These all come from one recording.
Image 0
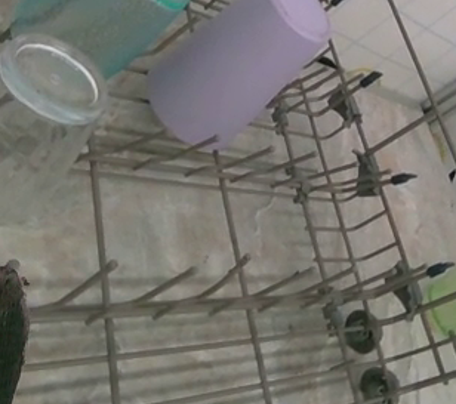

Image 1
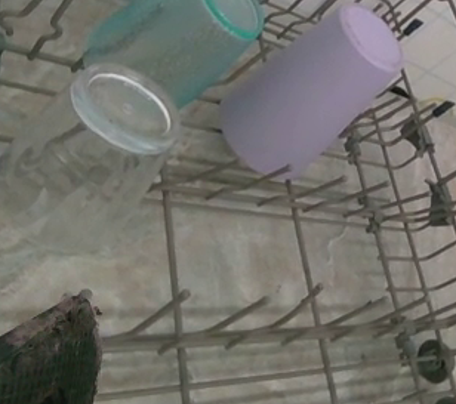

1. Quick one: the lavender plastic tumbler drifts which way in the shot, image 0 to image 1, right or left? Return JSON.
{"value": "right"}
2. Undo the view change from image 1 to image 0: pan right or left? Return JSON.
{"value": "left"}
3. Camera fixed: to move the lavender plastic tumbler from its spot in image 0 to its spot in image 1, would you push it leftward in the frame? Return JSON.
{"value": "no"}
